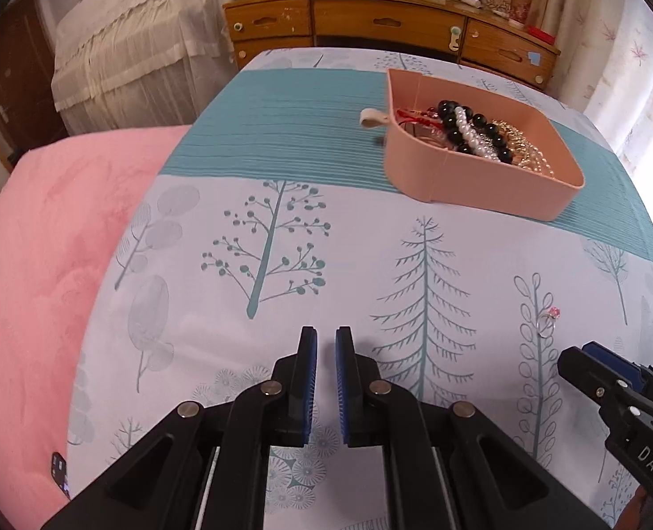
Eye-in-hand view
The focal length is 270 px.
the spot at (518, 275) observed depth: 15.5 cm
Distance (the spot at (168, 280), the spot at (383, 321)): 14.4 cm
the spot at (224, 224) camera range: 18.5 cm
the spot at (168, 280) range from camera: 16.6 cm
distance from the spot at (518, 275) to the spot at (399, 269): 9.0 cm
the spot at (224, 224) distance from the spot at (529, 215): 24.0 cm
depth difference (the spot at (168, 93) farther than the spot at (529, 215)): 71.2 cm
